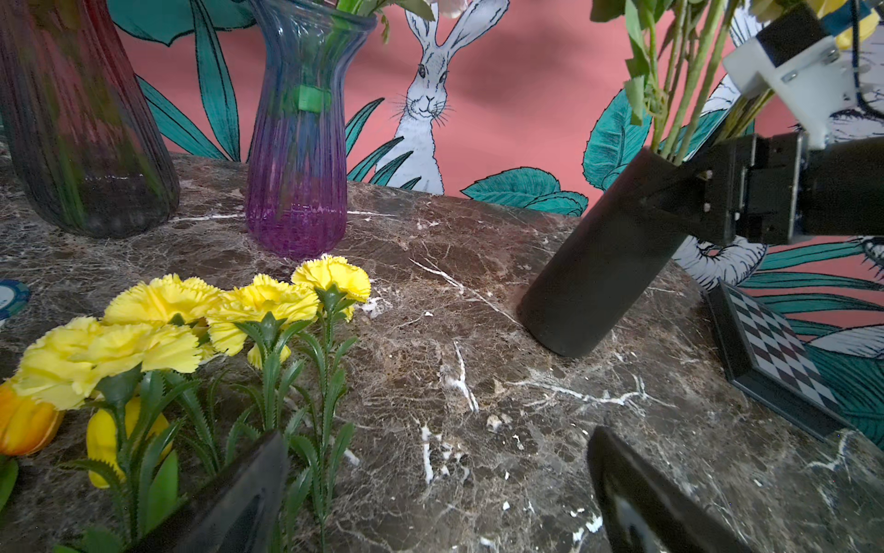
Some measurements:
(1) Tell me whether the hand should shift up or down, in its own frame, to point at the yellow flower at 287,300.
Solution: down
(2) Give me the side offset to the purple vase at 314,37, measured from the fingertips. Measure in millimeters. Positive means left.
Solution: 89
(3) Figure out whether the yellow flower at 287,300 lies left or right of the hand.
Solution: left
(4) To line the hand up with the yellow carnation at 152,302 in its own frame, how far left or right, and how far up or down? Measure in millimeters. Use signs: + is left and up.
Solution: 185, -23
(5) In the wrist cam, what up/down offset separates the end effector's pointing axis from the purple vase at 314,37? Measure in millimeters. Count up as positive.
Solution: 127
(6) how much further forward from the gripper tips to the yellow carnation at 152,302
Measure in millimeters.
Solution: 110
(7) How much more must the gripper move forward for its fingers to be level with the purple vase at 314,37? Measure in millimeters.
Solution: 216
